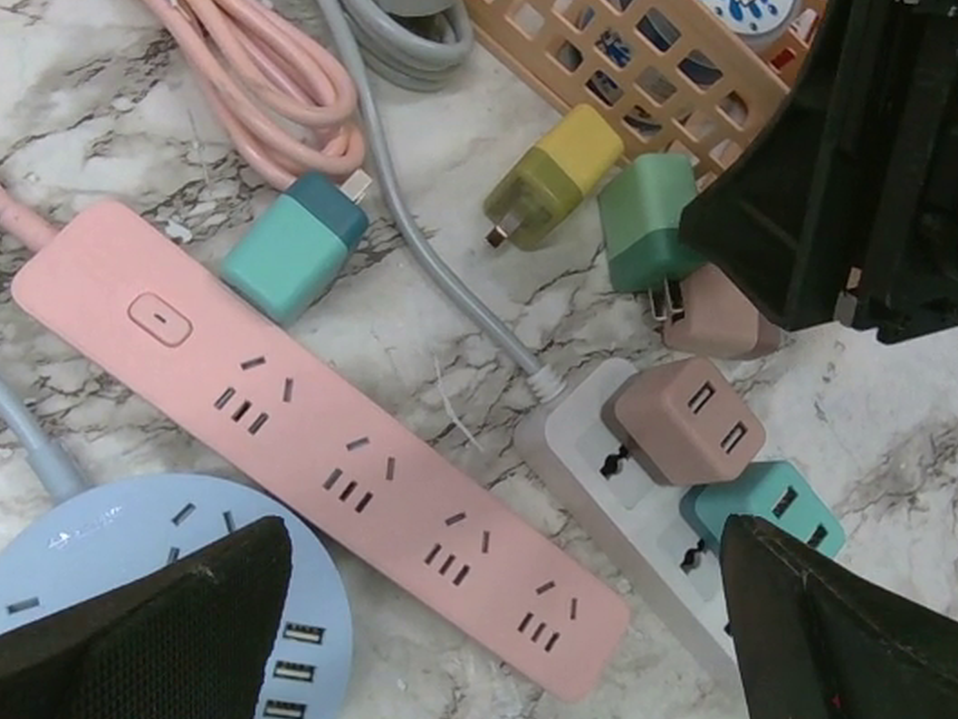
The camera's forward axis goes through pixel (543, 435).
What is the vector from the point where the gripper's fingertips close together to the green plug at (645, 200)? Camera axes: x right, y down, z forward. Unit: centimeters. 4.7, -11.0, 15.7
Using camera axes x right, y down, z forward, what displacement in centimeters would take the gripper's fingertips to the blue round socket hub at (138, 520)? -11.3, 0.7, 8.3
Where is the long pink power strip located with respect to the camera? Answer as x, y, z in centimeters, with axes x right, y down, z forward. -13.1, -4.6, 23.7
